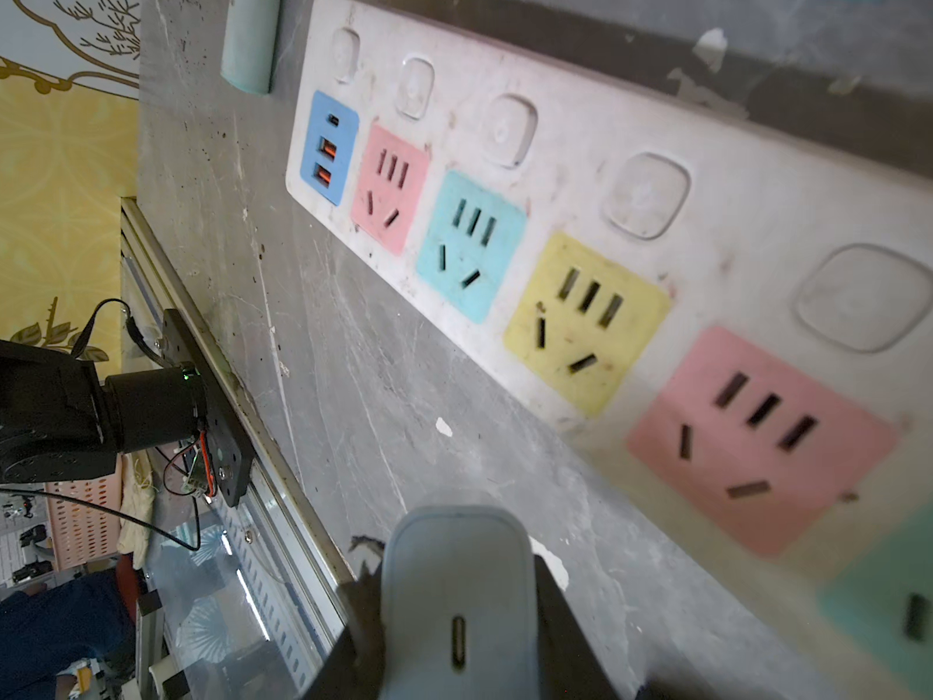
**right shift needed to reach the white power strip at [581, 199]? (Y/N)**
Y

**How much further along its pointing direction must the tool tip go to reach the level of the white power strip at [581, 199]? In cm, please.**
3.9 cm

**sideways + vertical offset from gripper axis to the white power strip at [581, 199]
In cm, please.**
right by 3.1 cm, up by 7.6 cm

